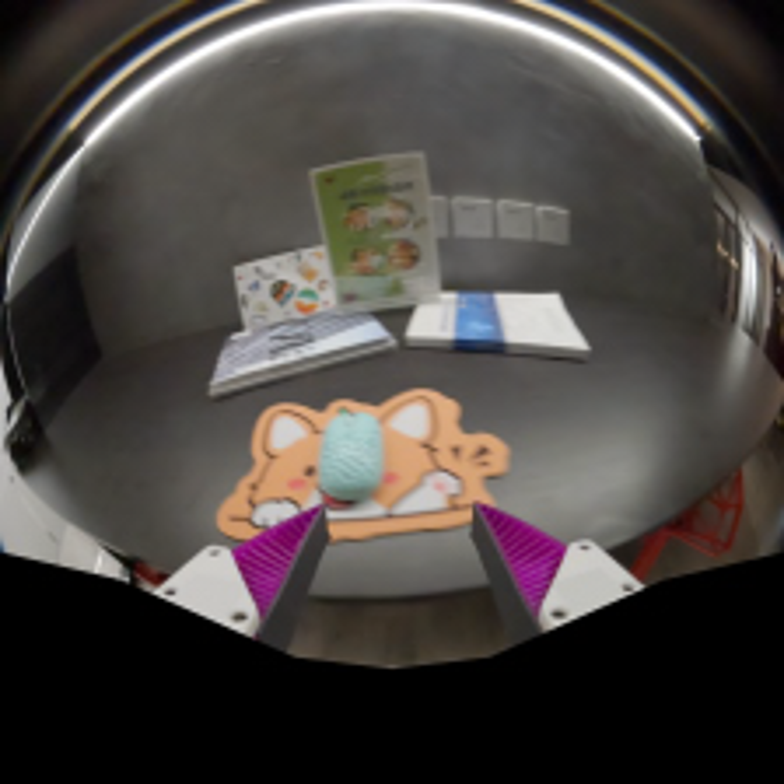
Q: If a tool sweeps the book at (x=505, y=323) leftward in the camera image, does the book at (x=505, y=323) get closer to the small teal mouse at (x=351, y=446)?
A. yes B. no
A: A
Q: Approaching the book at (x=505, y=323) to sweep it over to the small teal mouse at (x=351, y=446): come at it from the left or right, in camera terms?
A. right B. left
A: A
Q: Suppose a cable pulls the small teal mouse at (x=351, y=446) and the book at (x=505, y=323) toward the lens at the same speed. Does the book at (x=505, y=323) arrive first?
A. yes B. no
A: B
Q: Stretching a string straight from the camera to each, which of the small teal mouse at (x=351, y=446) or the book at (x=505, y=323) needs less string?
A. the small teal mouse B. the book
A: A
